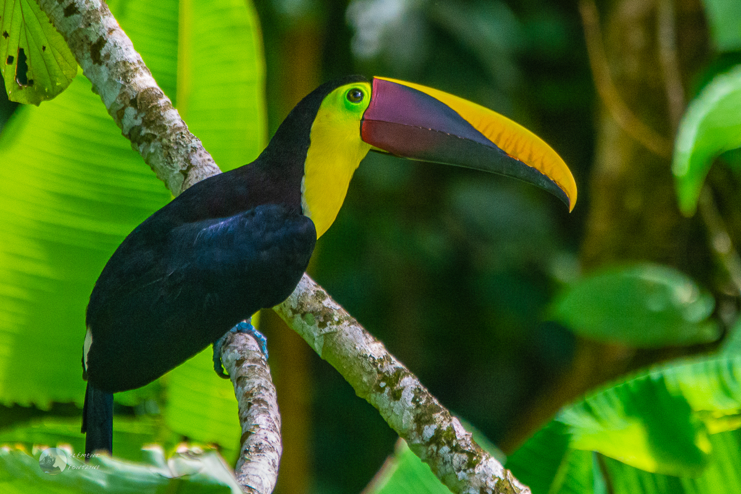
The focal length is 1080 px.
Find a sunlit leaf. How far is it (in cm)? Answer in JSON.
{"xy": [638, 307], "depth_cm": 109.5}
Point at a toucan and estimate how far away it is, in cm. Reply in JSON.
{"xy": [275, 227], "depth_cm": 76.6}
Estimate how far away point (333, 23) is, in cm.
140.8
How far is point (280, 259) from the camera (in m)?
0.748
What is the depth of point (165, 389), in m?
0.909
